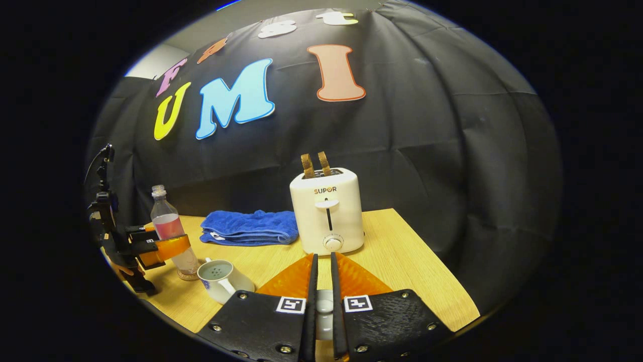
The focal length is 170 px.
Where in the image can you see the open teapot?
[218,279]

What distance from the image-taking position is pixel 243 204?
51.4cm

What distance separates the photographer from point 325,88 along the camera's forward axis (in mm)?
426

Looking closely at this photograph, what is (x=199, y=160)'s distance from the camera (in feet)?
1.573

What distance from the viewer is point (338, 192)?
0.823 feet

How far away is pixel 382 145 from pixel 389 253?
351mm

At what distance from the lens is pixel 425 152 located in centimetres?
42.1

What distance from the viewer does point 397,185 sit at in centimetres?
46.7

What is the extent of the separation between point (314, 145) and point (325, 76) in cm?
28.0

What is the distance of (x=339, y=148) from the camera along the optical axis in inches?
18.48

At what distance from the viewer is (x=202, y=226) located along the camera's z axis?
0.385 meters

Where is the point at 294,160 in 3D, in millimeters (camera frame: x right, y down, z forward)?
(-84, -87, 478)

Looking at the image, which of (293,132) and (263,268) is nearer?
(263,268)

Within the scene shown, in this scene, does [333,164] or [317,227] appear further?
[333,164]

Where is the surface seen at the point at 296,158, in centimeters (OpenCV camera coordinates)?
(-8.0, -9.2, 47.7)

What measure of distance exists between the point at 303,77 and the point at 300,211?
0.478 metres

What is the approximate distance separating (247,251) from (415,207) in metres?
0.511

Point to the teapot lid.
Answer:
(324, 312)

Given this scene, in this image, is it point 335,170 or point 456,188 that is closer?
point 335,170
